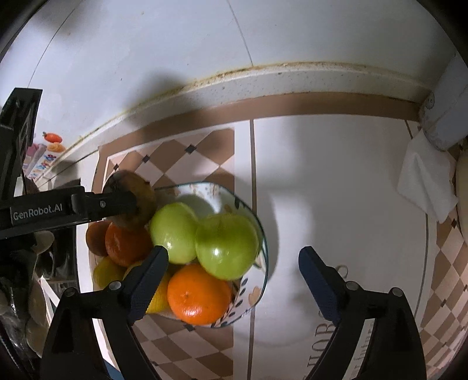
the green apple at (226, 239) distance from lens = 13 cm
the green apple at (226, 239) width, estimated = 5 cm
